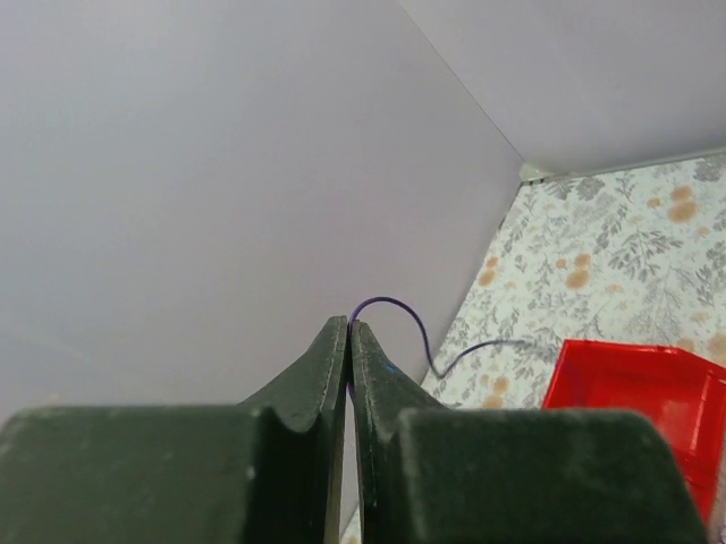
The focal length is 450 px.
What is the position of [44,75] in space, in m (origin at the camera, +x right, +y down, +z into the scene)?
(-0.387, -0.252, 0.550)

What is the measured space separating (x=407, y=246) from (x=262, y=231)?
295 mm

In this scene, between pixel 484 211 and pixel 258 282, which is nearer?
pixel 258 282

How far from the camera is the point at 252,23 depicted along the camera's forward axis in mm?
689

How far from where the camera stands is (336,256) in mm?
785

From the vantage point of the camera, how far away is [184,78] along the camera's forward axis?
25.16 inches

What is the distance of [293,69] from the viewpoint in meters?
0.730

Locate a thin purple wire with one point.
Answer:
[397,302]

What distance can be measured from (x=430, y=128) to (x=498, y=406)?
542 mm

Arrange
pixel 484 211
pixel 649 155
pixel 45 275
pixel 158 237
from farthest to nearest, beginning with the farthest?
1. pixel 484 211
2. pixel 649 155
3. pixel 158 237
4. pixel 45 275

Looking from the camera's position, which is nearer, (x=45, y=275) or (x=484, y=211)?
(x=45, y=275)

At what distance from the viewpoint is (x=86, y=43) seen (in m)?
0.573

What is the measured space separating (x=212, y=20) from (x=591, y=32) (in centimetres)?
58.2

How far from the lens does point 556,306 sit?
75.8 cm

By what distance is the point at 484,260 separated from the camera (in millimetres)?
967

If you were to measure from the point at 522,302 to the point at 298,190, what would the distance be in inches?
17.81

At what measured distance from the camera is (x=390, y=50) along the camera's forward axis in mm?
833

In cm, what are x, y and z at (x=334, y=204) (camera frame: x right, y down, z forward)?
(-3.5, -12.5, 78.0)
